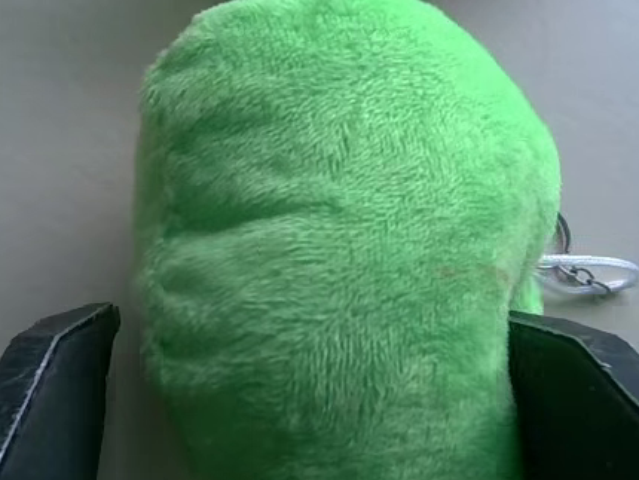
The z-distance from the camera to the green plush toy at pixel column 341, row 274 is 0.07m.
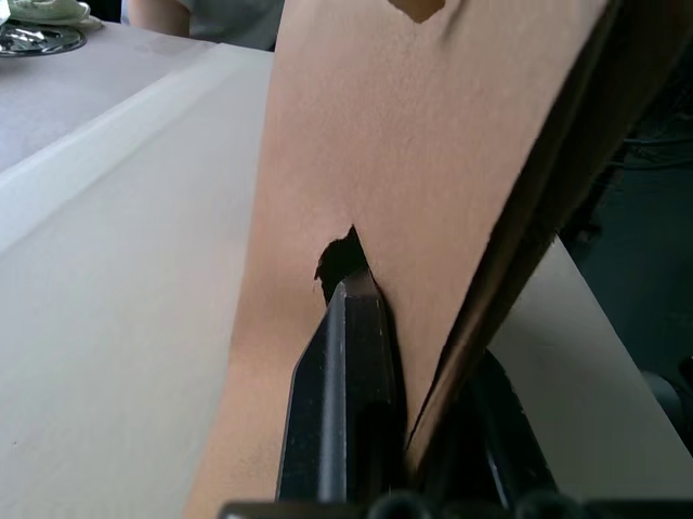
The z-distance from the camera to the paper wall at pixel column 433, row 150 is 0.06m.
